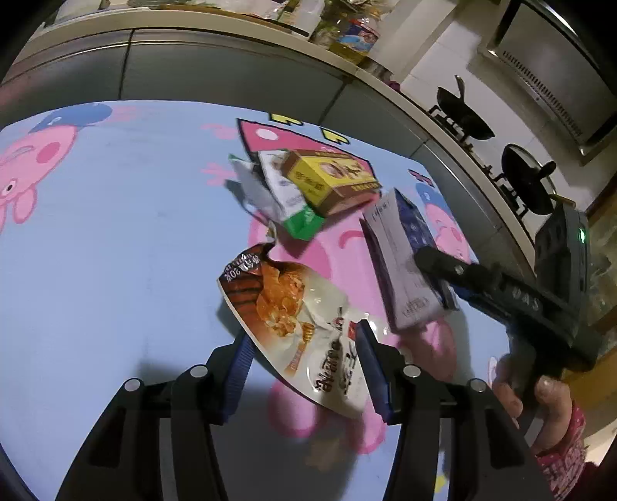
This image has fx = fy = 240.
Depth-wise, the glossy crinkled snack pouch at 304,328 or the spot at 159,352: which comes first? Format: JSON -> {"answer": "spot at 159,352"}
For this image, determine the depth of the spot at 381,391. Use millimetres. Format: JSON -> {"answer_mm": 73}
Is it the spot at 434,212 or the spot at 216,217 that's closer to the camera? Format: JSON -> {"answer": "spot at 216,217"}
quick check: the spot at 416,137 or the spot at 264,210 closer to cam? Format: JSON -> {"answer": "spot at 264,210"}
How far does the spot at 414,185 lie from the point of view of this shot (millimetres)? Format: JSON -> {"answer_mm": 396}
